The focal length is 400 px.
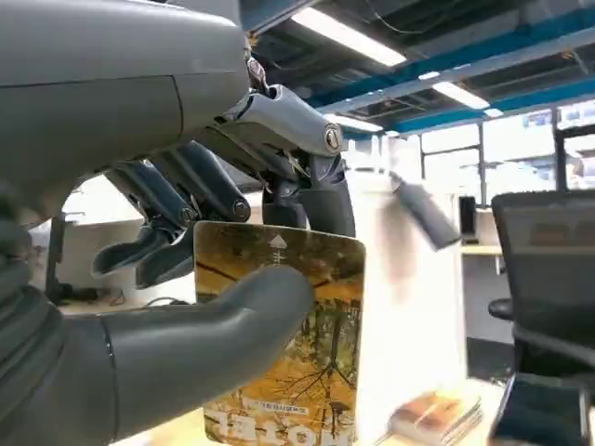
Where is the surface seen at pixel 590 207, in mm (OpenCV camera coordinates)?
(736, -39, 966)

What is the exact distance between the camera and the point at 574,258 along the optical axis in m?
0.92

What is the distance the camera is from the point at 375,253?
13.62 inches

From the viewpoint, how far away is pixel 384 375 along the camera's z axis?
35.1cm

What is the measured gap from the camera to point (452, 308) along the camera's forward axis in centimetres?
43.7

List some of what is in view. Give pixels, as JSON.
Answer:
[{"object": "card", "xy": [299, 373]}]

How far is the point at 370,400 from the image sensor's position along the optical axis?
33.6 centimetres

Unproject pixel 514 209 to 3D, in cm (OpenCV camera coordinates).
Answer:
(54.2, -3.4, 97.2)

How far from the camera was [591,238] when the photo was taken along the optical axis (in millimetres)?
940

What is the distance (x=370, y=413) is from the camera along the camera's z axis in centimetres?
33.6

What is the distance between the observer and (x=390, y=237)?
36.0 centimetres

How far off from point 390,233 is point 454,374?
0.20 m

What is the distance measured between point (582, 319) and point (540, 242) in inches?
7.67

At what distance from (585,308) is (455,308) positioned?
0.67 m
